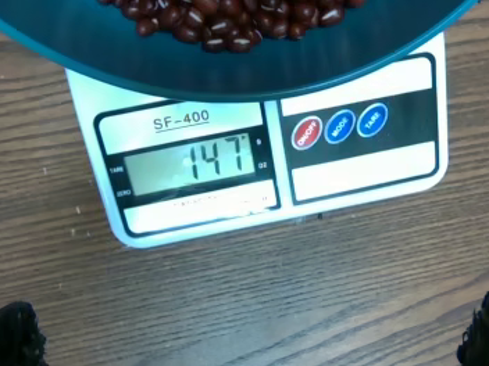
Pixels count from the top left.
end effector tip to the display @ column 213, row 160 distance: 104 millimetres.
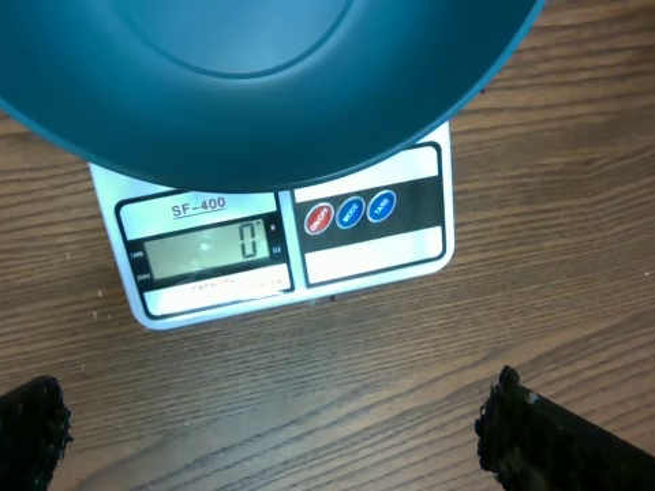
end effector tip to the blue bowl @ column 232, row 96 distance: 120 millimetres.
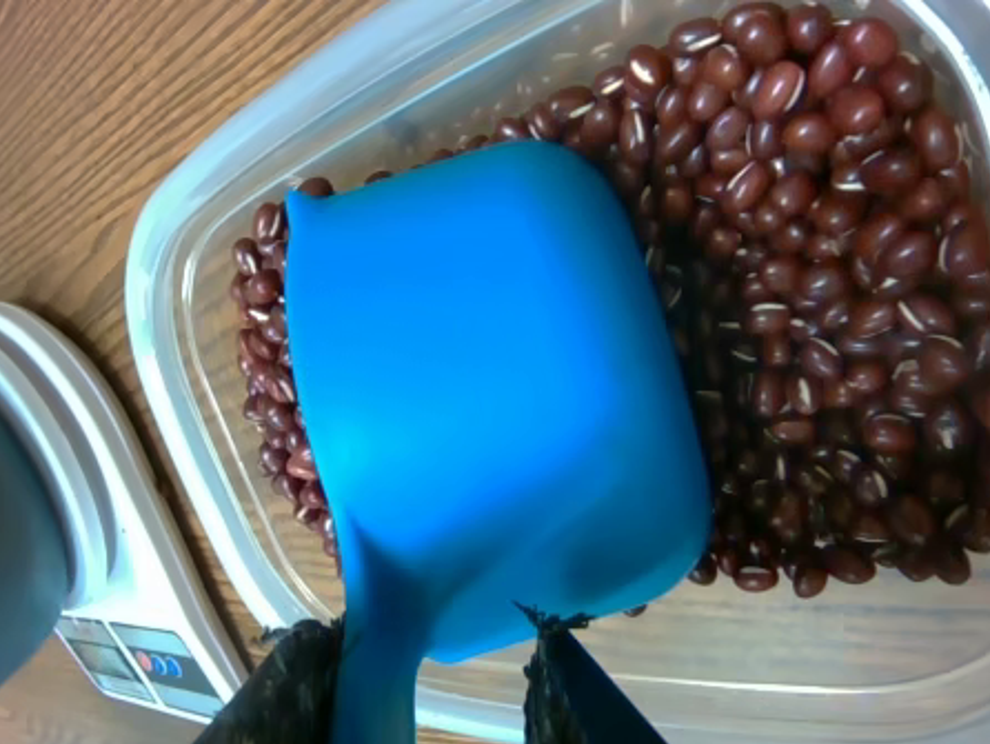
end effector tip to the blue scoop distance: 35 millimetres.
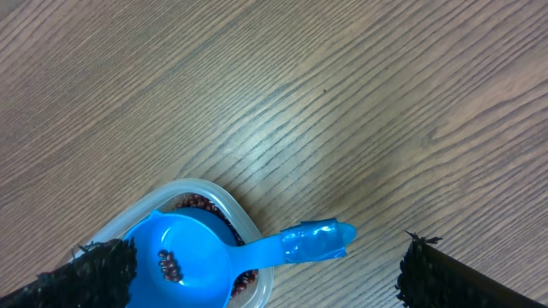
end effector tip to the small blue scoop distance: 158 millimetres.
